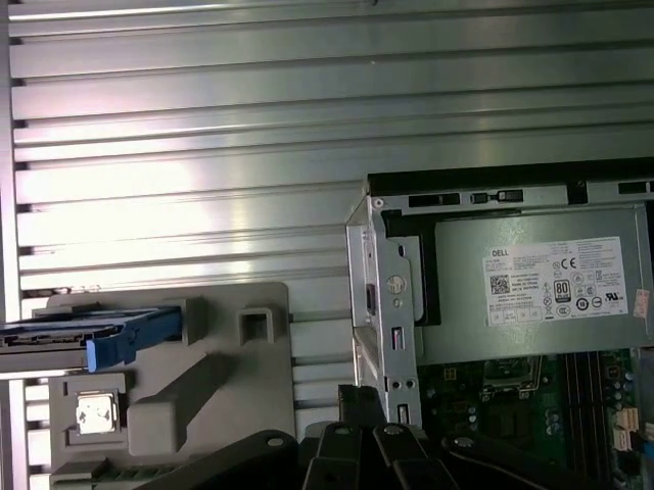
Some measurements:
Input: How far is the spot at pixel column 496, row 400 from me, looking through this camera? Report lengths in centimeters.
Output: approximately 35.3 cm
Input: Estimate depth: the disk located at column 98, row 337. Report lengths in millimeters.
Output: approximately 219 mm
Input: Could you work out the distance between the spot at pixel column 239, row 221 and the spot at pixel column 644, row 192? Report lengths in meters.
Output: approximately 0.299 m
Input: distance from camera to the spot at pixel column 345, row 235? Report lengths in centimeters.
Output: approximately 37.7 cm
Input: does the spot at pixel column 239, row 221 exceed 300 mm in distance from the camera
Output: yes
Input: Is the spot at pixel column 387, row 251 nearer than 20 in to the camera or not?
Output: yes
